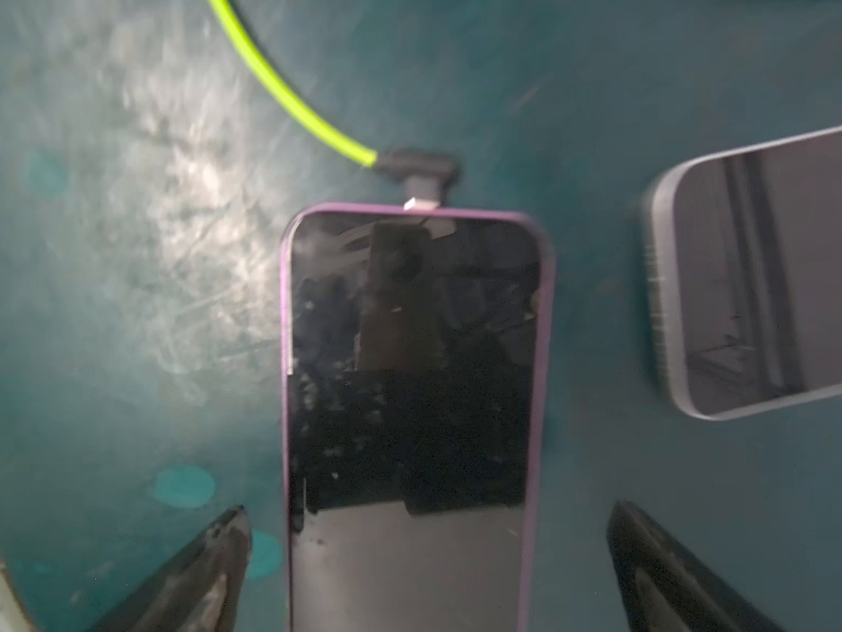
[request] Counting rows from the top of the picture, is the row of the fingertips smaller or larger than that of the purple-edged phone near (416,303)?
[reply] larger
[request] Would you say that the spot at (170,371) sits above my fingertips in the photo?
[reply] yes
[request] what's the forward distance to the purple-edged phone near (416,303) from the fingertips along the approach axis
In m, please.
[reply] 0.036 meters
